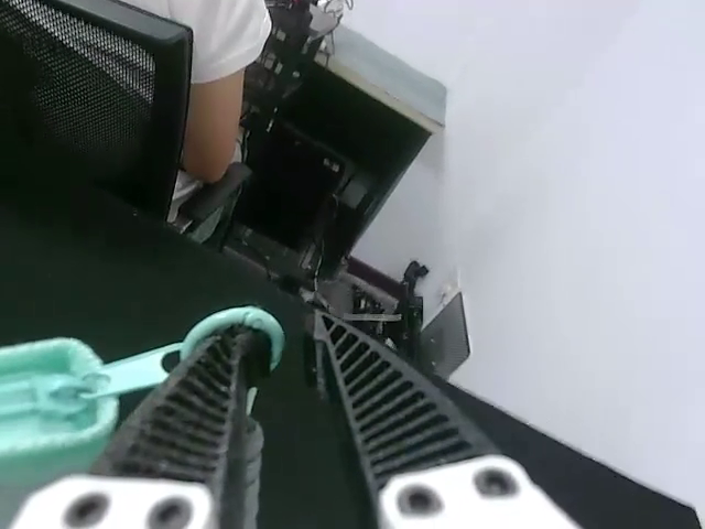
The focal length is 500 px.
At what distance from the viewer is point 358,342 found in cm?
11.9

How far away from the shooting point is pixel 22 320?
0.356 m

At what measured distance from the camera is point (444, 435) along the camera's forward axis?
91 mm

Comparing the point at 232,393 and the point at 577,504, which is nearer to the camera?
the point at 232,393

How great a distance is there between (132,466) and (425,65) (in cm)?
168.5

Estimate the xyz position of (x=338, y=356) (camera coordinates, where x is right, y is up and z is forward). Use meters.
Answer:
(-0.002, -0.023, 0.116)

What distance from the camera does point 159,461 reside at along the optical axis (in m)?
0.085

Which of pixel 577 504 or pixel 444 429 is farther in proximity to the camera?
pixel 577 504

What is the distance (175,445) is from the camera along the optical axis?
0.088 meters

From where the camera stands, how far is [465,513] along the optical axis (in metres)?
0.073

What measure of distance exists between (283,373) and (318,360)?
1.069ft

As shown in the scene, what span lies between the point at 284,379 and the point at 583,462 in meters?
0.336

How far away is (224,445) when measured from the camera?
0.297ft

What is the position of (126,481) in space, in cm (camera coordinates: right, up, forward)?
(-3.4, -3.5, 7.9)

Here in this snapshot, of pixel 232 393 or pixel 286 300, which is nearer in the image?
pixel 232 393

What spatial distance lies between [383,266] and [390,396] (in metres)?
1.893

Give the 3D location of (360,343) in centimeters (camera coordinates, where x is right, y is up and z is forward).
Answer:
(0.4, -2.0, 11.9)

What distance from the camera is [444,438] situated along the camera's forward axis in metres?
0.090

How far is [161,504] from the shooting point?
0.074 m

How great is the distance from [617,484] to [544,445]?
94 mm
